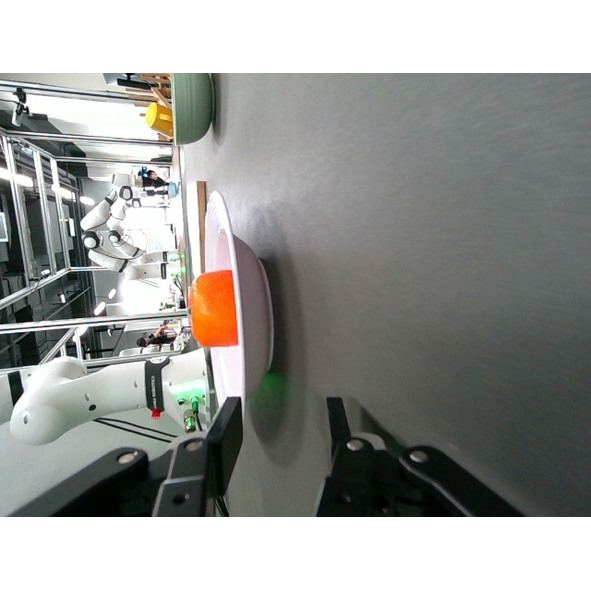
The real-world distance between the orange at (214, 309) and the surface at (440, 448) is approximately twenty-one centimetres.
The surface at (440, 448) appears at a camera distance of eleven centimetres.
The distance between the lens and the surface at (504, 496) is nine centimetres.
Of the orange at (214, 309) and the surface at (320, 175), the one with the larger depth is the orange at (214, 309).
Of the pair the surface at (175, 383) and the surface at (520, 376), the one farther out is the surface at (175, 383).
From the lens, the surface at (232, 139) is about thirty-nine centimetres away.
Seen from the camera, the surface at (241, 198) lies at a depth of thirty-seven centimetres.
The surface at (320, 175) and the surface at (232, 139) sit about twenty-six centimetres from each other.
